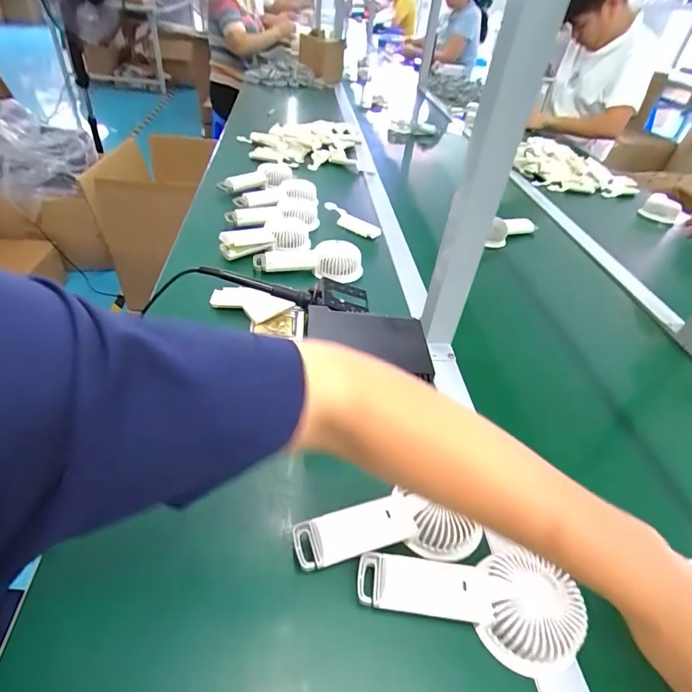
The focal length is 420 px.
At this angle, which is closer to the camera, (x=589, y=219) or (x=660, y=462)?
(x=660, y=462)

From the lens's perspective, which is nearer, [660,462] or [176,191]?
[660,462]

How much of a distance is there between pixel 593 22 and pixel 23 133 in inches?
84.84

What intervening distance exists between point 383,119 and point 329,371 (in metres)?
1.76

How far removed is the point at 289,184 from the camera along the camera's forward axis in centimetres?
90.5

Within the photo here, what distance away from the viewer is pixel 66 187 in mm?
1522

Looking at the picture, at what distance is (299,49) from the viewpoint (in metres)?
1.85

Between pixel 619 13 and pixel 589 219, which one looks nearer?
pixel 589 219

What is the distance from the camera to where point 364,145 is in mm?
1276

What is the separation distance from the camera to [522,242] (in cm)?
88.2

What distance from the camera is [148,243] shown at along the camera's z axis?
110.4cm

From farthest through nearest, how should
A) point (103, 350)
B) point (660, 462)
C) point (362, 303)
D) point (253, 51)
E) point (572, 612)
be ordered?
point (253, 51) > point (660, 462) > point (362, 303) > point (572, 612) > point (103, 350)

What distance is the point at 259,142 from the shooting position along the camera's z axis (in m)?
1.11

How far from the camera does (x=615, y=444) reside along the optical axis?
74.9cm

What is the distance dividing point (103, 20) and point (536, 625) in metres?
2.92

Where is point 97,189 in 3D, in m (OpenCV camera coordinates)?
(-0.647, -0.409, 1.100)

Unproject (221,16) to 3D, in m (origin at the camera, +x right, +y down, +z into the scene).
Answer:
(-0.504, -1.327, 1.702)

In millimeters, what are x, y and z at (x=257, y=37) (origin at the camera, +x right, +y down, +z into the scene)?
(-345, -1210, 1654)

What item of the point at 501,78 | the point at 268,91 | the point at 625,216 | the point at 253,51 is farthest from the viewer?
the point at 253,51

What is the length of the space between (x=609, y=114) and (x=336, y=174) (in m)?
0.94

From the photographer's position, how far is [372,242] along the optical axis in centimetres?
82.1

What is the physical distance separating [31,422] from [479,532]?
369mm

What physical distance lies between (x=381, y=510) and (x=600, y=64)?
1.98m
